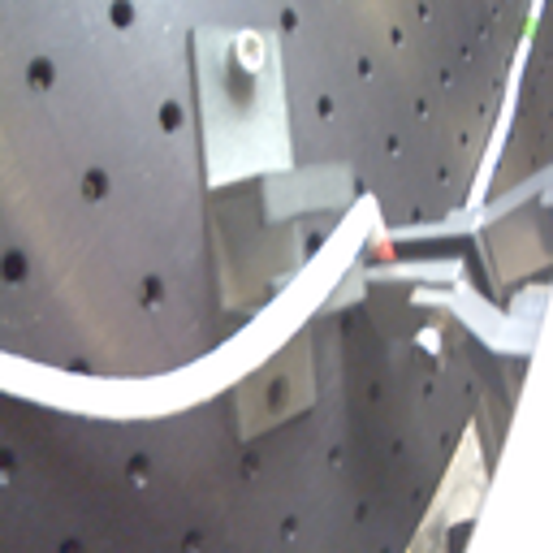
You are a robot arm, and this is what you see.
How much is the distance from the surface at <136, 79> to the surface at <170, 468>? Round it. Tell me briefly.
It's about 8 cm.
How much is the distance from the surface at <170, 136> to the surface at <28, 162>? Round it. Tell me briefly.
It's about 4 cm.
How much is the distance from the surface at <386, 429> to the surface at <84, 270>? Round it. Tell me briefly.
It's about 12 cm.
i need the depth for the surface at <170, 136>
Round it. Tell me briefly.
Estimated at 12 cm.
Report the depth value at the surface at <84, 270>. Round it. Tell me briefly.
It's roughly 10 cm from the lens.
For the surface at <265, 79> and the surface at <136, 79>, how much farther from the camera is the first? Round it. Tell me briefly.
2 cm, approximately.
